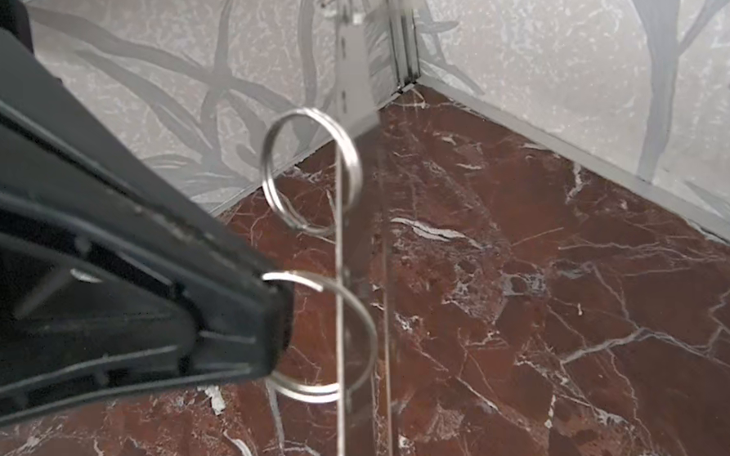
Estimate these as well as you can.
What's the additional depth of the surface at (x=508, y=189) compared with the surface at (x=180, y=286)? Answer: ~56.7 cm.
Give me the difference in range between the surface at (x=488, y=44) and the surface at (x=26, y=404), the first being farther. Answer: ~63.5 cm.
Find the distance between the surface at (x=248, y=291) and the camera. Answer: ~8.8 cm.
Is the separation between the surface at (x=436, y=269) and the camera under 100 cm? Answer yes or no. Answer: Yes.
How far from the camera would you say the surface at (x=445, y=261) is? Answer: ~60.4 cm.
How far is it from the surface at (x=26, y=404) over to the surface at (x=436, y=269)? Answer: ~51.9 cm.
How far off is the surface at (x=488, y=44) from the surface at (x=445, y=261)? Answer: ~30.5 cm.
